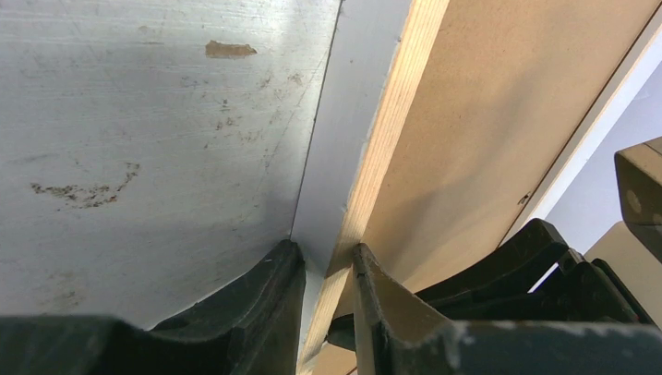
**I'm checking: the point at <496, 260> further than 30 centimetres from the camera?
[A] No
[B] Yes**
A

**What's the range from the camera to the point at <566, 274>?
[A] 4.3 centimetres
[B] 8.8 centimetres
[C] 36.1 centimetres
[D] 17.8 centimetres**
D

**I'd like the distance from the camera to the point at <342, 235>.
[A] 13.2 centimetres
[B] 4.0 centimetres
[C] 23.9 centimetres
[D] 7.3 centimetres**
A

